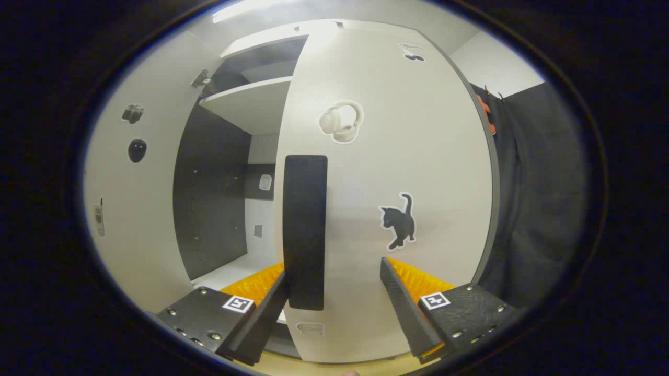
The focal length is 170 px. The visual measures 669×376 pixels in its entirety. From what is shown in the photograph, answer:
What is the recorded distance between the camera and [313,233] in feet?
0.352

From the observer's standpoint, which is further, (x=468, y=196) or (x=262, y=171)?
(x=262, y=171)

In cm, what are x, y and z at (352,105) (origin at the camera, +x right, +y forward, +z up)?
(1.7, 14.7, 10.0)

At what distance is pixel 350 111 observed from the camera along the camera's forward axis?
146mm

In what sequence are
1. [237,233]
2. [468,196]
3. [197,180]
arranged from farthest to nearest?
[237,233] > [197,180] > [468,196]

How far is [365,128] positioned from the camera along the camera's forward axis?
0.145m

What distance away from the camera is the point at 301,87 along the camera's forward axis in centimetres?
15.1

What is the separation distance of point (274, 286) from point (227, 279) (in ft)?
1.066

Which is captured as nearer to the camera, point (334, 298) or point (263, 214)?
point (334, 298)

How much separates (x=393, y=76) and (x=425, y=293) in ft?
0.800

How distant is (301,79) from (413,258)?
25.2 cm

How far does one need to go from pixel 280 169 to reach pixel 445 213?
165 mm

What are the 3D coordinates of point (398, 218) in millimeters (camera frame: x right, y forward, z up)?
(56, 139, -26)

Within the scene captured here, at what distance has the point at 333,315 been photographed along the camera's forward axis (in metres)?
0.136

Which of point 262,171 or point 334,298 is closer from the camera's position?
point 334,298

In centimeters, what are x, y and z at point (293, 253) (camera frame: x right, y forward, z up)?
(-2.9, 10.7, -4.9)

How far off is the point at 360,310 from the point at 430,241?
4.42 inches

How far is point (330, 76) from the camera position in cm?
15.0

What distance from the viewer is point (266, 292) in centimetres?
8.2

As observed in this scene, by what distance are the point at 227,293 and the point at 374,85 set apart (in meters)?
0.249

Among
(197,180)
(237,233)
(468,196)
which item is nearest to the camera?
(468,196)

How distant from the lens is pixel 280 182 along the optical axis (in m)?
0.146

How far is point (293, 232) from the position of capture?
0.107m
